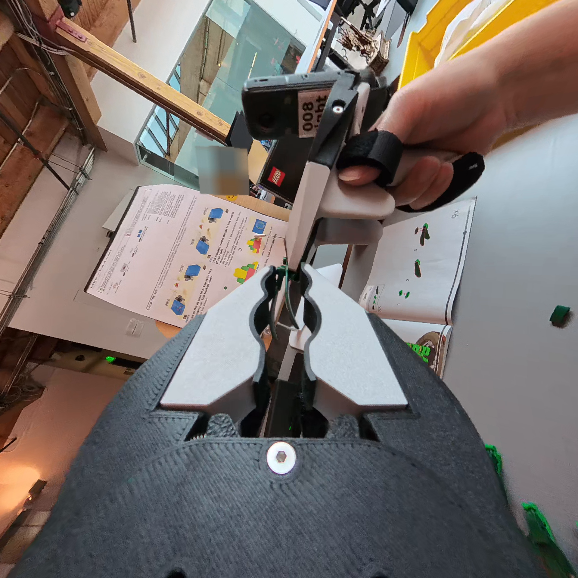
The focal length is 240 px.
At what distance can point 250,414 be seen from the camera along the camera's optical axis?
66.7cm

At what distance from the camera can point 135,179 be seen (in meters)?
4.14

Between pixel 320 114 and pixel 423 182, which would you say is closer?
pixel 423 182

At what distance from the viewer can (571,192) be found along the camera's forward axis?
25.3cm

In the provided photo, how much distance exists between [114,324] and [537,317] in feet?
15.79

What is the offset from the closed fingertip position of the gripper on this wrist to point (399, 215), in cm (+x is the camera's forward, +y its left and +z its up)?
(32.1, -21.7, 13.0)

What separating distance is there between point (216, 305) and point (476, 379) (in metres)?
0.30

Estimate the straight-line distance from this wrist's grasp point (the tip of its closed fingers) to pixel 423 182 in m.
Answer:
0.11

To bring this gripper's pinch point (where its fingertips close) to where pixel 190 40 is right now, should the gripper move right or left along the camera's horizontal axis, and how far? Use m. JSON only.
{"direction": "left", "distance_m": 1.657}

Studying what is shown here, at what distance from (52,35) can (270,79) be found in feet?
12.17

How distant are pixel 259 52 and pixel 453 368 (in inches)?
253.19

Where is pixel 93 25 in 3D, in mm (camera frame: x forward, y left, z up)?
(3454, 2789, 3753)

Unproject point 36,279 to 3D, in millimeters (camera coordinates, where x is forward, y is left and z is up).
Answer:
(3522, 3671, 142)

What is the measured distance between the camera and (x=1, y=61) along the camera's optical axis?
2493 millimetres

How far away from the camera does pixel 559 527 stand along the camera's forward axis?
0.608 feet

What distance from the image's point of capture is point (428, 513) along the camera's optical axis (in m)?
0.04

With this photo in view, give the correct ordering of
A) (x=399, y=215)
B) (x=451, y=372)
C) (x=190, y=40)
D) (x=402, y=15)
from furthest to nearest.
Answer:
(x=190, y=40) → (x=402, y=15) → (x=399, y=215) → (x=451, y=372)

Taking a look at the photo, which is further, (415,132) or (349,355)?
(415,132)

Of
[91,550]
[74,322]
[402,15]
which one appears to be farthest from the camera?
[74,322]

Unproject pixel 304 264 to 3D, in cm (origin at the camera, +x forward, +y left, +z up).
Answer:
(13.3, -0.8, 1.3)

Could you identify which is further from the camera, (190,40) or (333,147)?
(190,40)

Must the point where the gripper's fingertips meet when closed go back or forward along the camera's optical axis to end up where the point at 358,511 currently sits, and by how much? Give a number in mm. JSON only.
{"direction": "back", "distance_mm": 110}

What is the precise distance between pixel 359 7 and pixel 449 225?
486.6 cm

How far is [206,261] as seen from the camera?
1.644 feet

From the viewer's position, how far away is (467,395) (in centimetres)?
26.8

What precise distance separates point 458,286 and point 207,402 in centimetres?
35.7

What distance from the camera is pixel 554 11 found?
0.447ft
